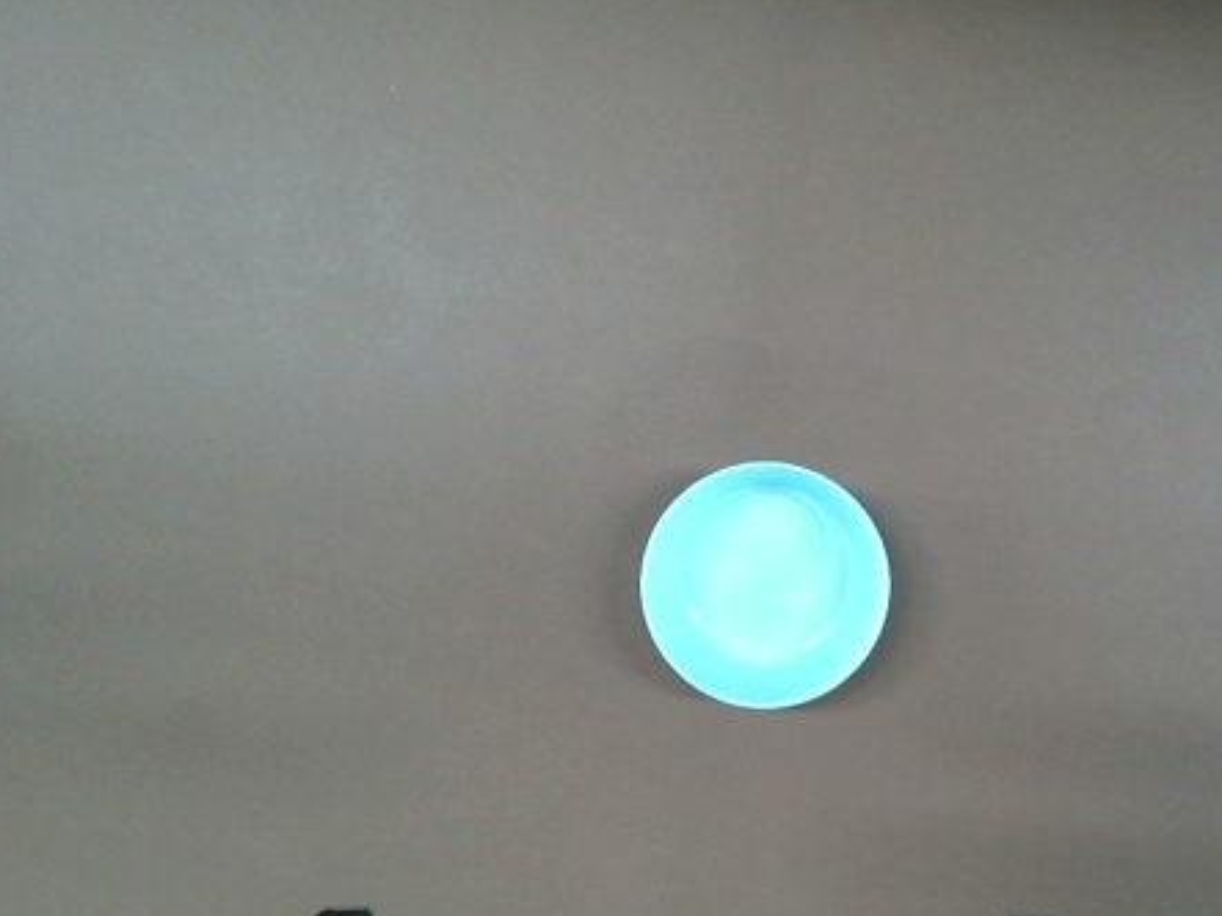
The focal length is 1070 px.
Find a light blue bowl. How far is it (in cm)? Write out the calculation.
Location: (765, 575)
Endpoints: (641, 584), (889, 584)
Size in pixels = 889 - 641 = 248 px
True size: about 12.2 cm
Depth = focal length * true size / size in pixels = 1070 * 12.2 / 248 = 52.6 cm
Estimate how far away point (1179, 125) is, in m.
0.530
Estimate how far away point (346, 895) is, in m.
0.578
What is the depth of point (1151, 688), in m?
0.557
